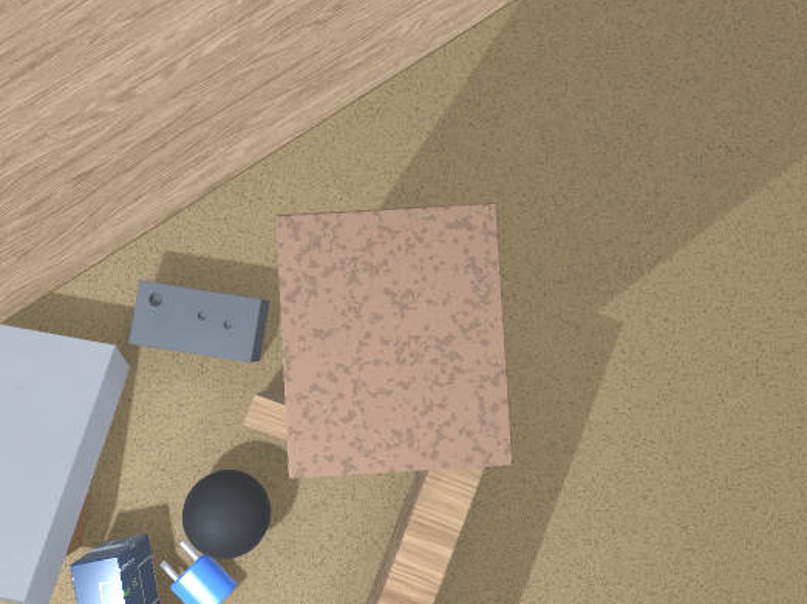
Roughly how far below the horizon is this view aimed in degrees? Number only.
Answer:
88
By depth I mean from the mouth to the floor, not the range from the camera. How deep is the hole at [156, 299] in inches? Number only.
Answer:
0.2
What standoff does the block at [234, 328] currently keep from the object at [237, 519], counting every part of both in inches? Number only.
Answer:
2.8
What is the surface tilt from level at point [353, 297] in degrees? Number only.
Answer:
0
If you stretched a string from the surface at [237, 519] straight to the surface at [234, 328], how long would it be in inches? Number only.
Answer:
4.8
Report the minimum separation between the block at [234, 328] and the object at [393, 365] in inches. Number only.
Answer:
1.9
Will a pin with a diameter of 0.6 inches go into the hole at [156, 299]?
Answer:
No
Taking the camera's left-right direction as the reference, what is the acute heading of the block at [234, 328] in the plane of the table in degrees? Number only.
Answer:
9
